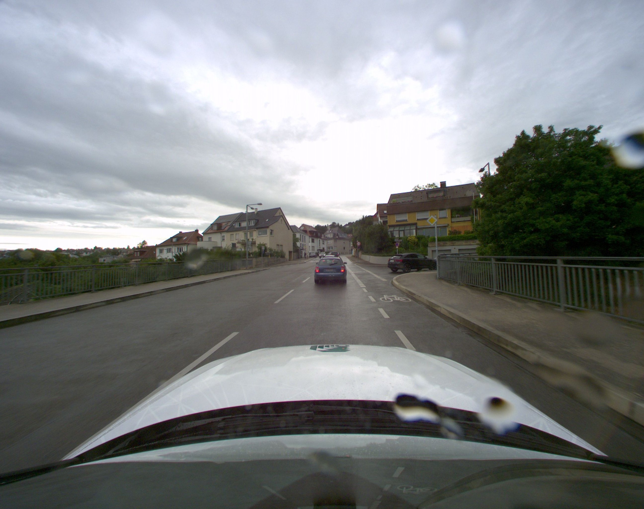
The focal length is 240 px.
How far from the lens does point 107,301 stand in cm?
887

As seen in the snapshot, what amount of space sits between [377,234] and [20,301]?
33.2 meters

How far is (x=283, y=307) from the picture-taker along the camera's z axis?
7.25 metres

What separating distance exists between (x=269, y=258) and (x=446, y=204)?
101 ft

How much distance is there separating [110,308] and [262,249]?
3364 centimetres

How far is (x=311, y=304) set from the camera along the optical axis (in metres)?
7.53

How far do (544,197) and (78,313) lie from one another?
67.8 ft

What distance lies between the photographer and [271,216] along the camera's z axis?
53.4m

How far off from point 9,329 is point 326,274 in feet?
32.7

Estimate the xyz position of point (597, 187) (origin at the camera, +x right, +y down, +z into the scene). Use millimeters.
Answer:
(13180, -3164, 11731)

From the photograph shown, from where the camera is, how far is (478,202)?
15.2 metres

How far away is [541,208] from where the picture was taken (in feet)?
40.9

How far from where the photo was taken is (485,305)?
20.3ft

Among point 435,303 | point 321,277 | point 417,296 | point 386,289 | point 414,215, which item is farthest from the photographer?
point 414,215

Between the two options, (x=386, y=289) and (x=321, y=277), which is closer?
(x=386, y=289)

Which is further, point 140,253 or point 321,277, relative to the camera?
point 140,253

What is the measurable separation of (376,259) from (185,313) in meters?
31.0

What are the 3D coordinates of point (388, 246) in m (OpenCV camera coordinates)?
(9.20, -0.92, 35.59)

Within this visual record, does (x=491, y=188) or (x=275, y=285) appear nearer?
(x=275, y=285)

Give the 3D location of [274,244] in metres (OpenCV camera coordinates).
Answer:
(-10.64, -1.76, 49.15)

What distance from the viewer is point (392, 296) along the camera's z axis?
8.60 meters

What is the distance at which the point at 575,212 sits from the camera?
473 inches

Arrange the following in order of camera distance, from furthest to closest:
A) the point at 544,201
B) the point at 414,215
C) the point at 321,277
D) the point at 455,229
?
the point at 414,215, the point at 455,229, the point at 544,201, the point at 321,277
